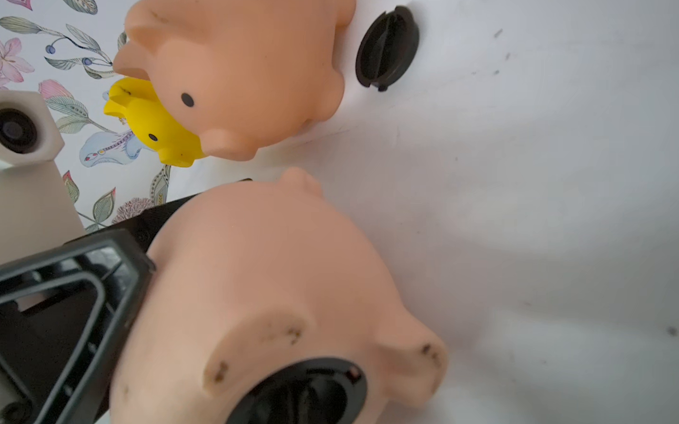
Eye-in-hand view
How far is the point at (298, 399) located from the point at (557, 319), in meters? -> ~0.076 m
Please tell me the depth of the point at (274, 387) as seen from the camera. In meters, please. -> I'd say 0.076 m.
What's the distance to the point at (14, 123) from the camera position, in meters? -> It's 0.122 m away.
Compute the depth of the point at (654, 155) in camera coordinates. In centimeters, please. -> Looks like 9.3 cm.
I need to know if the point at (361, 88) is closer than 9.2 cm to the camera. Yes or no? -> no
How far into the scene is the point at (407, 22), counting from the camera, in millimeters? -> Roughly 155 mm from the viewpoint.
